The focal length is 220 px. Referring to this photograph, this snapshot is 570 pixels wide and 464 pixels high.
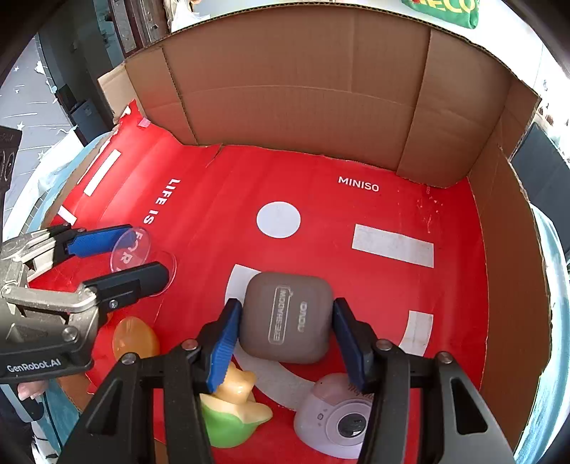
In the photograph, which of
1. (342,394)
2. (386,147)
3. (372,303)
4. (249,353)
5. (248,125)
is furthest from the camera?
(248,125)

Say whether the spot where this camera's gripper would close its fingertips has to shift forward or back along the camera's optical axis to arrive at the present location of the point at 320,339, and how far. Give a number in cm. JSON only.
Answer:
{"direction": "back", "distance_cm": 2.8}

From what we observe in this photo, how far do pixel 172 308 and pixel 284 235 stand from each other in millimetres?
92

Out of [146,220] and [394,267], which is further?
[146,220]

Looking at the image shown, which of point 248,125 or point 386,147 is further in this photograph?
point 248,125

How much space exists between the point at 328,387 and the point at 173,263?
0.425 ft

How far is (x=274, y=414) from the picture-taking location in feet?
0.317

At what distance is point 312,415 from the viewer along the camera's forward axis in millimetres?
78

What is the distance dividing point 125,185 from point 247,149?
0.433 feet

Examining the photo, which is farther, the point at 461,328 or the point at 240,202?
the point at 240,202

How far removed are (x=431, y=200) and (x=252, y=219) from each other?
0.495ft

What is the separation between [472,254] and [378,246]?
2.89 inches

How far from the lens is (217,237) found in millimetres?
152

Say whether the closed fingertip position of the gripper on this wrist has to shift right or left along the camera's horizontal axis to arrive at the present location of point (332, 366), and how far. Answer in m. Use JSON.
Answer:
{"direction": "right", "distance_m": 0.026}

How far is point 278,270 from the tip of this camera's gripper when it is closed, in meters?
0.025

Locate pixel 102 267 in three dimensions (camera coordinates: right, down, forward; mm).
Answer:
(-167, 18, 147)

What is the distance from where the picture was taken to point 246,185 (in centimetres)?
17.4

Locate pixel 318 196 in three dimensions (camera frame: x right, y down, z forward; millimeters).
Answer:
(25, -40, 164)

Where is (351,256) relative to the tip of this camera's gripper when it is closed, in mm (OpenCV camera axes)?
(43, -31, 12)

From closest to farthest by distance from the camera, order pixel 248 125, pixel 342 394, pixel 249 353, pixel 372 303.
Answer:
pixel 342 394, pixel 249 353, pixel 372 303, pixel 248 125

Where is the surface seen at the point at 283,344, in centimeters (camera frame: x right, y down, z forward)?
(-0.1, 4.7, 10.0)

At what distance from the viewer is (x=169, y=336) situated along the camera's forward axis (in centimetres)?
11.9

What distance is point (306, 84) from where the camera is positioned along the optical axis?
126 millimetres

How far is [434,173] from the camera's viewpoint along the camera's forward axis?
0.483ft

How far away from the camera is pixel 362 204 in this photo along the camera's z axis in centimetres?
15.9

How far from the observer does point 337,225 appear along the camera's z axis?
15.2cm

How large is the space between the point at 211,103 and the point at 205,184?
0.079m
